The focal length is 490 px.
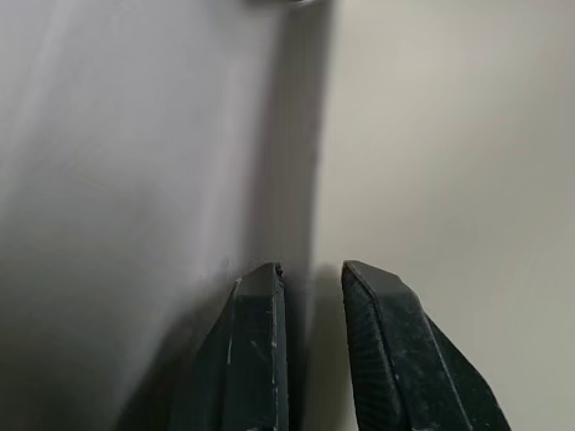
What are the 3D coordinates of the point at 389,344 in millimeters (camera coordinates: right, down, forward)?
(14, 18, 68)

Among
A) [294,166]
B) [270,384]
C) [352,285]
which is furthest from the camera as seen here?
[294,166]

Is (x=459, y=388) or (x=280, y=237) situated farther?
(x=280, y=237)

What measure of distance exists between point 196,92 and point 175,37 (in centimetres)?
1.1

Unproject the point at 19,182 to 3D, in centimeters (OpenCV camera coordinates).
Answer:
(-3.9, -0.5, 6.9)

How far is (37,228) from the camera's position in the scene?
0.070m

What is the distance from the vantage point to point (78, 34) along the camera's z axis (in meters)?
0.079

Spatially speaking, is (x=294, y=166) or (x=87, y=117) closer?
(x=87, y=117)

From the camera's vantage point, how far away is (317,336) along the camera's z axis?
93 millimetres

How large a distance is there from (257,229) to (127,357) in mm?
37

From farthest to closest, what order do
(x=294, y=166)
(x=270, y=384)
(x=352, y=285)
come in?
(x=294, y=166), (x=352, y=285), (x=270, y=384)

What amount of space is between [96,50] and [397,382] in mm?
71

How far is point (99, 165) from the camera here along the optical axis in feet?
0.261

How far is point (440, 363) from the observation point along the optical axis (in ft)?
0.218

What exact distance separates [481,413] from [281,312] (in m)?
0.032

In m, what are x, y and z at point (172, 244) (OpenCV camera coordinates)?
(-0.021, 0.005, 0.091)

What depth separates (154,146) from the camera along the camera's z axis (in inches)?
3.60

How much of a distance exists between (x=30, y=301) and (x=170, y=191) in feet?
0.110

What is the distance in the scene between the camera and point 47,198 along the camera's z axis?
7.2 cm

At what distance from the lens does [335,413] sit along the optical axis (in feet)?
0.285

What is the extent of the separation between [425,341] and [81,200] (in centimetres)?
5.6

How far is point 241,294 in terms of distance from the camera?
2.98 inches

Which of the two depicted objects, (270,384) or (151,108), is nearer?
(270,384)
